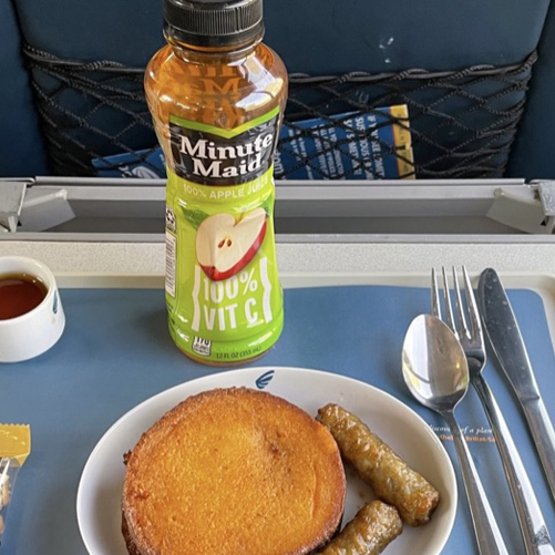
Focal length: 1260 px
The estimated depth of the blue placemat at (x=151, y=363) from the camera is 0.64 m.
